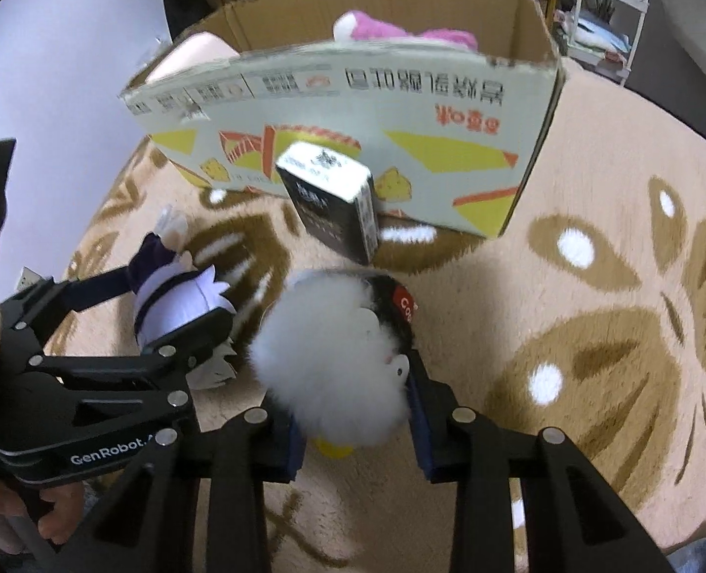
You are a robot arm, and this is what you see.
Query: dist the white fluffy toy @ (x=333, y=363) to pixel (x=580, y=84)?
A. 66.6 centimetres
B. 37.4 centimetres
Result: B
Query: Depth to the pink plush @ (x=400, y=32), please.
A. 13.0 centimetres
B. 19.5 centimetres
Result: A
Query: Tell me the distance from the viewpoint to pixel (x=435, y=476).
A. 11.1 centimetres
B. 19.3 centimetres
C. 6.4 centimetres
D. 3.7 centimetres
Result: C
Query: Do you think the white fluffy toy @ (x=333, y=363) or the rug @ (x=583, y=348) is closer to the camera?
A. the white fluffy toy
B. the rug
Result: A
Query: Which has more distance from the camera: pixel (x=580, y=84) or pixel (x=591, y=380)?
A. pixel (x=580, y=84)
B. pixel (x=591, y=380)
Result: A
Query: Depth reading at pixel (x=215, y=286)?
A. 8.7 centimetres
B. 14.8 centimetres
Result: B
Query: So how far away from us is pixel (x=592, y=264) in this picture?
A. 40.7 centimetres
B. 24.2 centimetres
C. 14.4 centimetres
D. 8.5 centimetres
Result: C
Query: I'd like the distance from the camera to pixel (x=200, y=125).
A. 14.2 centimetres
B. 20.5 centimetres
Result: A
